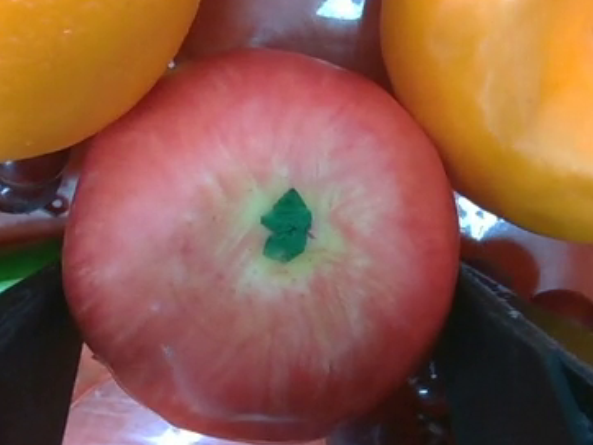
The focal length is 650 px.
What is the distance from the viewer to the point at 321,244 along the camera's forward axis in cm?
10.3

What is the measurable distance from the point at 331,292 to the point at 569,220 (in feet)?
0.16

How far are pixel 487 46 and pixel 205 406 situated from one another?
7.6 cm

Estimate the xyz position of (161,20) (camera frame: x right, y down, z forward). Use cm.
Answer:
(-1.9, -2.9, 9.1)

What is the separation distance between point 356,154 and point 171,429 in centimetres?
12.0

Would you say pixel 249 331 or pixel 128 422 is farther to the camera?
pixel 128 422

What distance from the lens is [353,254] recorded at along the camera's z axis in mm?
104

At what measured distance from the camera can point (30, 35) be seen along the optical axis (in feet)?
0.26

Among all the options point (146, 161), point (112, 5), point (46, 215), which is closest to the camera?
point (112, 5)

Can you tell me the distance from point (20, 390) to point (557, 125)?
102mm

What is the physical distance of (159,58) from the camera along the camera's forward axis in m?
0.10

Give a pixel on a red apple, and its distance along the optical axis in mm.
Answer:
(261, 242), 102 mm

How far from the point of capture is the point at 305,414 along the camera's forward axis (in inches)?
4.15

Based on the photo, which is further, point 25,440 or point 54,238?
point 54,238

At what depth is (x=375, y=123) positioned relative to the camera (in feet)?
0.36

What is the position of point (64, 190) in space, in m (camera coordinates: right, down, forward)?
(-0.060, -0.008, 0.163)

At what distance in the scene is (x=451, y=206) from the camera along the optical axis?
0.385 feet

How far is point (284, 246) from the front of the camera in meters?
0.10
